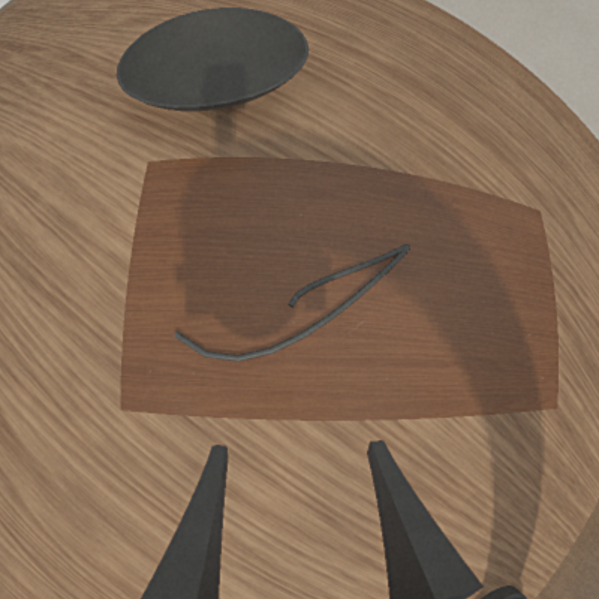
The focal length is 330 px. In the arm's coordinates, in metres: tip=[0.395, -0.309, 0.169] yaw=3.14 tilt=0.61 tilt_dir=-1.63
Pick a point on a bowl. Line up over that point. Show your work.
Bowl: at (211, 59)
Spot straight below the gripper: (284, 417)
Error right in the picture ≈ -0.062 m
Error up in the picture ≈ 0.342 m
Picture right, in the arm's axes = (cos(yaw), sin(yaw)) = (cos(3.14), sin(3.14)) = (-1.000, 0.002)
Picture up, in the arm's axes = (-sin(yaw), cos(yaw)) = (-0.002, -1.000)
Move = error right × picture right + error up × picture up = -0.062 × (-1.000, 0.002) + 0.342 × (-0.002, -1.000) = (0.061, -0.342) m
Goal = tip + move = (0.395, -0.309) + (0.061, -0.342) = (0.456, -0.651) m
Length of the move = √(0.061² + (-0.342)²) = 0.347 m
Lined up before the move (within 0.02 m)? 0.347 ≥ 0.02, so no
